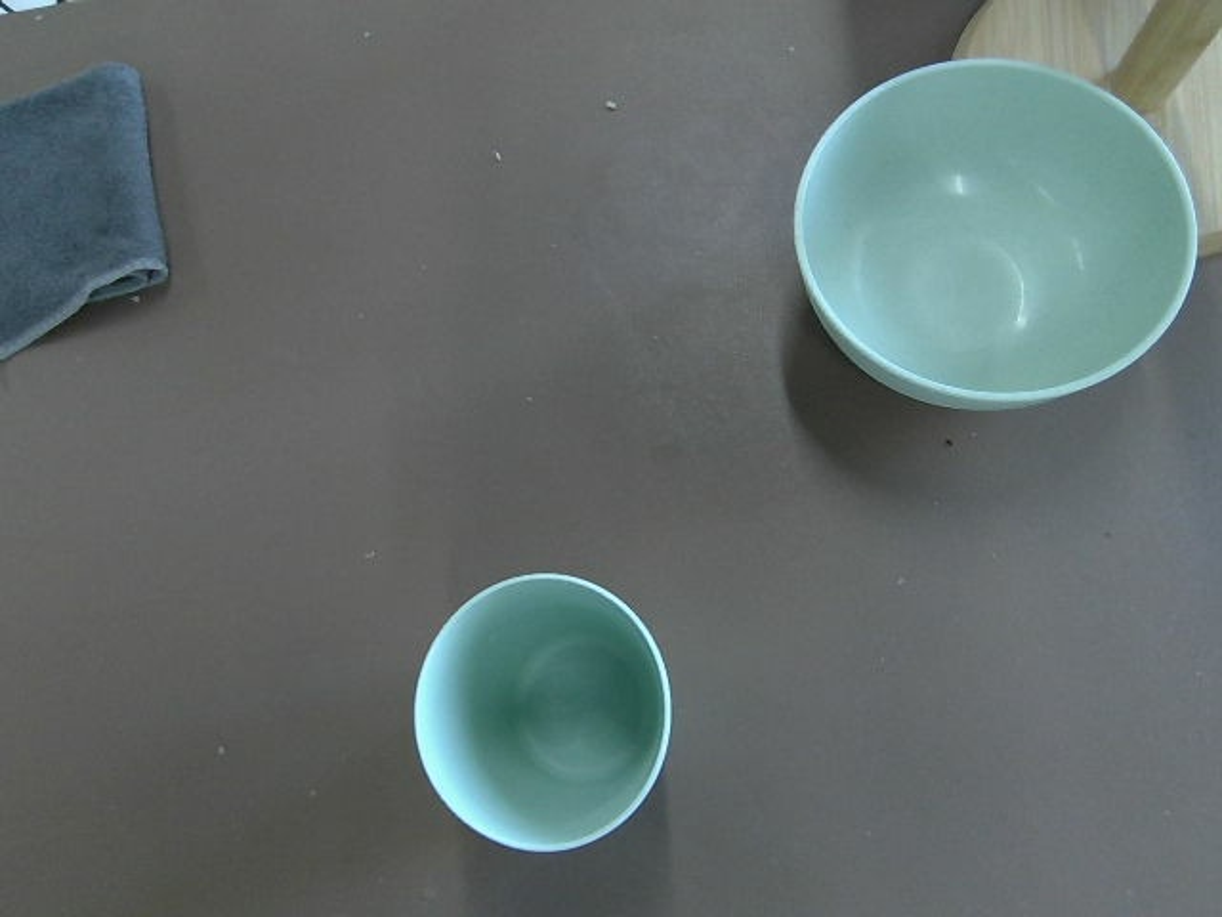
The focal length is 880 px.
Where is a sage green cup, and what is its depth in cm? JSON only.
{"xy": [541, 688], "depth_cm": 33.8}
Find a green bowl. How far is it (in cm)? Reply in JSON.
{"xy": [995, 224], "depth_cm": 35.2}
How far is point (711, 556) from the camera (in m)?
0.344
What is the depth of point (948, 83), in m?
0.328
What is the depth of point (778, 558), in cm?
34.1
